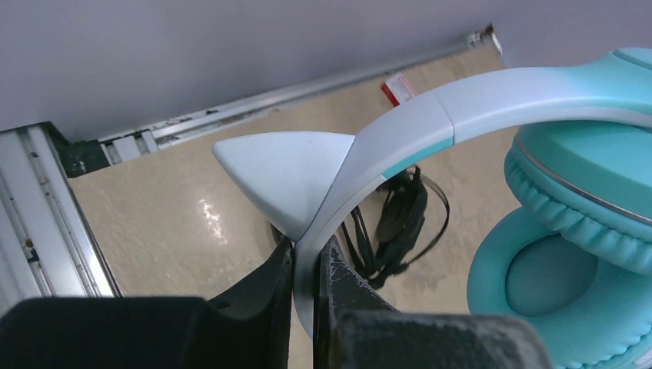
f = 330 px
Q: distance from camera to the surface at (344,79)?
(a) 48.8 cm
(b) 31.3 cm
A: a
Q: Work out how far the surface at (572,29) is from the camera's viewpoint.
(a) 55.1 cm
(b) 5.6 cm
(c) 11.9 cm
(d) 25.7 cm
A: a
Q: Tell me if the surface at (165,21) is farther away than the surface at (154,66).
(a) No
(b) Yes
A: a
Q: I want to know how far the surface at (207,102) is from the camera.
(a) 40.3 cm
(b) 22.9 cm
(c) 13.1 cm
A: a
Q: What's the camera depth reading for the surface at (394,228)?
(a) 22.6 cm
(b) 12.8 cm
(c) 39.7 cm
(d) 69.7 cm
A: c
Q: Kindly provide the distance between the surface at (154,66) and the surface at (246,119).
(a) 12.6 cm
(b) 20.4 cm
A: a
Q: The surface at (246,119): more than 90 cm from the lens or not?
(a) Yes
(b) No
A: b
